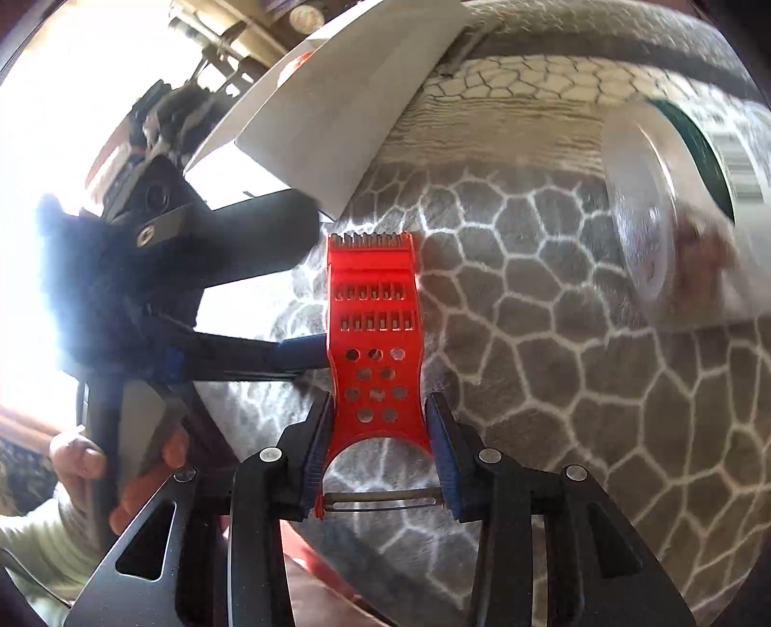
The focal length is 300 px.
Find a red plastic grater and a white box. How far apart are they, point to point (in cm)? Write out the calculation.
Red plastic grater: at (374, 309), depth ≈ 14.0 cm
White box: at (338, 111), depth ≈ 17.7 cm
Difference in the image plane ≈ 15.0 cm
Depth difference = 17.7 - 14.0 = 3.7 cm
Distance = sqrt(difference in the image plane^2 + depth difference^2) = sqrt(15.0^2 + 3.7^2) = 15.4 cm
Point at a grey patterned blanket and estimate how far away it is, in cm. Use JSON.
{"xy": [530, 386], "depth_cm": 11.1}
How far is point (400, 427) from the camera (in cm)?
11.8
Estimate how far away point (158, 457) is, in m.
0.102
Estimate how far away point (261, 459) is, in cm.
7.5
